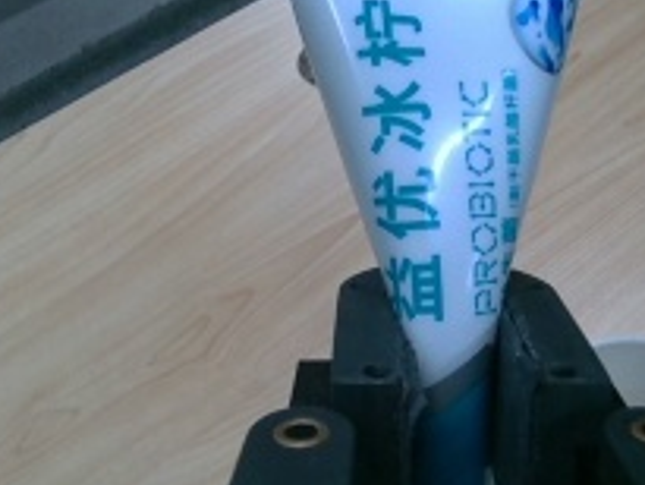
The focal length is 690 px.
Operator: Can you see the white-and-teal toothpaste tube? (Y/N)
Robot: Y
